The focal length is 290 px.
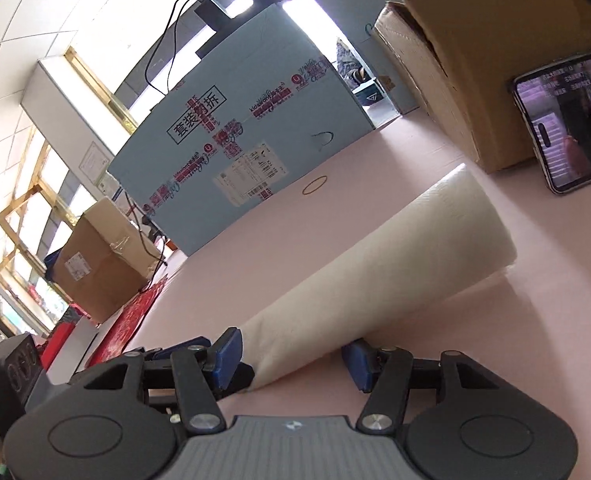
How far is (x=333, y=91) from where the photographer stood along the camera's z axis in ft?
1.446

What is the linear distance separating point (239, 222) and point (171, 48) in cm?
290.1

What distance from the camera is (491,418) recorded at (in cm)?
4.5

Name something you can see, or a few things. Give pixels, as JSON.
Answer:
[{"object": "phone", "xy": [562, 125]}]

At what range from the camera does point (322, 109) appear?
18.08 inches

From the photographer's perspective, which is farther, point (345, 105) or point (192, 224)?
point (192, 224)

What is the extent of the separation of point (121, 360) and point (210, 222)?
1.770ft

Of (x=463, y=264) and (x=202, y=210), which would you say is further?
(x=202, y=210)

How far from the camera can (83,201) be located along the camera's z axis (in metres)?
2.797

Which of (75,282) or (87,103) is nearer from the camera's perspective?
(75,282)

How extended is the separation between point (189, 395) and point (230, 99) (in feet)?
1.643

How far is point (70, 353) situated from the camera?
0.651 meters

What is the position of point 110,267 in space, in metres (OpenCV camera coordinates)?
(-0.551, 0.071, 0.752)

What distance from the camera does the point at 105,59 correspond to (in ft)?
7.816

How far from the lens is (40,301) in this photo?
3.155m

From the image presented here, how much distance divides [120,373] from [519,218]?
21.2cm

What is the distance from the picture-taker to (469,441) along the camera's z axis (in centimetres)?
4.0

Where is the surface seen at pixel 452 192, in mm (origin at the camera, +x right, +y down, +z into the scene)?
(59, -19, 98)
